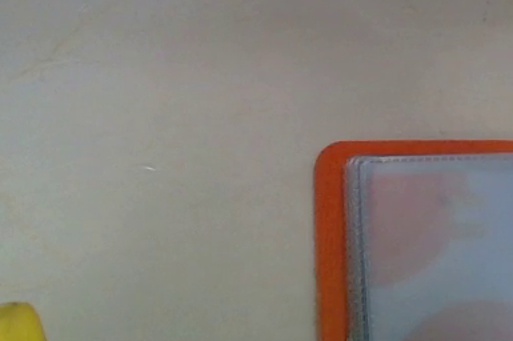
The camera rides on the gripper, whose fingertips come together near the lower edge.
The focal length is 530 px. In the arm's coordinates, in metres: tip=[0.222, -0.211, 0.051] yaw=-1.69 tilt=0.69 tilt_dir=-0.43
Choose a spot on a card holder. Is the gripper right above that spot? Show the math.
Card holder: at (331, 281)
Spot straight below the gripper: (266, 304)
Gap right in the image ≈ 0.017 m
Gap up in the image ≈ 0.005 m
Image right, in the arm's axes = (cos(yaw), sin(yaw)) = (cos(-1.69), sin(-1.69)) = (-0.119, -0.993)
Image up, in the arm's axes = (-sin(yaw), cos(yaw)) = (0.993, -0.119)
Move = gap right × image right + gap up × image up = 0.017 × (-0.119, -0.993) + 0.005 × (0.993, -0.119) = (0.003, -0.017) m
Target = tip + move = (0.222, -0.211) + (0.003, -0.017) = (0.225, -0.228) m
Distance to move = √(0.003² + (-0.017)²) = 0.017 m
Lined up (within 0.02 m)? 0.017 < 0.02, so yes
